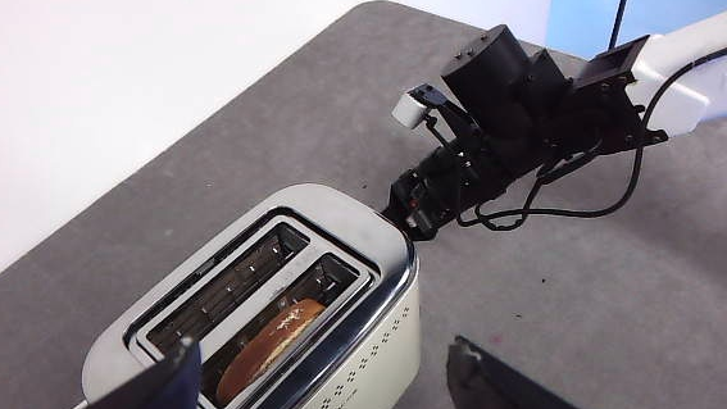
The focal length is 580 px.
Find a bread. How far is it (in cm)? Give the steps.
Location: (286, 326)
Edge pixels: (217, 399), (311, 299)
Span in pixels = sqrt((311 - 217)^2 + (399 - 299)^2) = 137 px
Actual span ≈ 9.8 cm
Distance from the camera = focal length * actual span / span in pixels = 580 * 9.8 / 137 = 41.5 cm
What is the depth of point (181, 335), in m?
0.435
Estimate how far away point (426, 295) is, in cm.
63.3
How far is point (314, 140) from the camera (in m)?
0.817
